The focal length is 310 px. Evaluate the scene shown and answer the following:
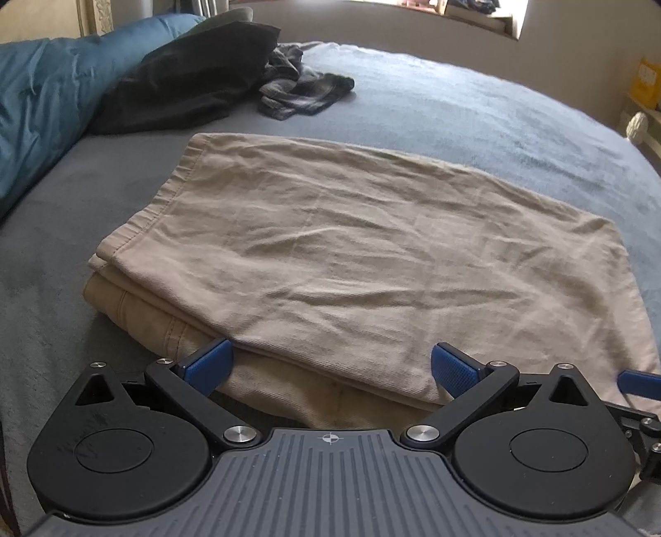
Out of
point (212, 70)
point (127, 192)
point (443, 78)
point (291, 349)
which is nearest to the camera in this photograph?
point (291, 349)

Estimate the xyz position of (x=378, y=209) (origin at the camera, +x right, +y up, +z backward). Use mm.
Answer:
(33, 44, -215)

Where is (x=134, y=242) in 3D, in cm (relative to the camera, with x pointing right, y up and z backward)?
(-12.7, 1.9, -17.1)

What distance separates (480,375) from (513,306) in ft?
0.325

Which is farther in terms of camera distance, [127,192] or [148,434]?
[127,192]

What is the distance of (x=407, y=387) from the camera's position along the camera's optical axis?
0.137 m

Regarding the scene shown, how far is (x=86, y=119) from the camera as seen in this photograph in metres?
0.328

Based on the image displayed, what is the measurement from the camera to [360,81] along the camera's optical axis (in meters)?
0.457

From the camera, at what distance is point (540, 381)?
81 mm

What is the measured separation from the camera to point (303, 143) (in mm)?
247

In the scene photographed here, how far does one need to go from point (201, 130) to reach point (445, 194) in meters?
0.294

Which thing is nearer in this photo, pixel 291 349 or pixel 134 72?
pixel 291 349

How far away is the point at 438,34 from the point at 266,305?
1525mm

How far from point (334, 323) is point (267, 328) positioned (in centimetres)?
3.3

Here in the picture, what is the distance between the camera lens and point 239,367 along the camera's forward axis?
14.2 cm

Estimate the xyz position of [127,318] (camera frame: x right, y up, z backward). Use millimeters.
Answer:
(-121, -27, -154)

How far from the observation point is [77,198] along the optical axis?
246mm

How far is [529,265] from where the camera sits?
7.61 inches

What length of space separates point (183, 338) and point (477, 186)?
0.244 m

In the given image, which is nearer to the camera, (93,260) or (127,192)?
(93,260)

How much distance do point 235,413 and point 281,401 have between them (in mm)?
28

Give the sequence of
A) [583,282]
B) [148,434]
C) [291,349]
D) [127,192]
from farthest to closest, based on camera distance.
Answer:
[127,192] → [583,282] → [291,349] → [148,434]

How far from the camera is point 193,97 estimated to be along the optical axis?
34.5 cm
